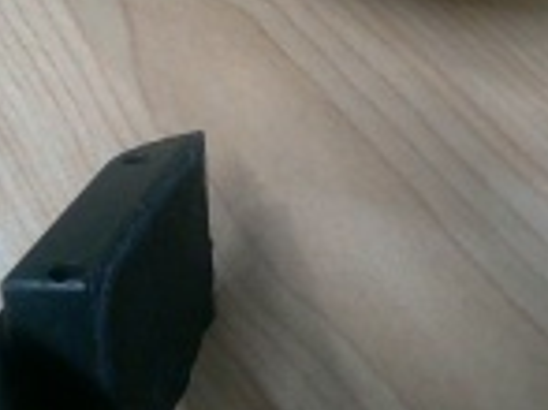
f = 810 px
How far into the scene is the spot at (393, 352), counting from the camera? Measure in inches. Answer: 4.0 inches.
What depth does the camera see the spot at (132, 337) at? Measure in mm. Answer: 74 millimeters.
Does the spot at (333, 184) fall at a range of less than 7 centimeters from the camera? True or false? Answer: False.
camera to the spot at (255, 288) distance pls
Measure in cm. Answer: 10.8 centimeters.
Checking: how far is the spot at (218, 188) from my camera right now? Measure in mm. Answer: 115 millimeters.
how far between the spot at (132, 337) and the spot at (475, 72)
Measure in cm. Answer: 7.0 centimeters.
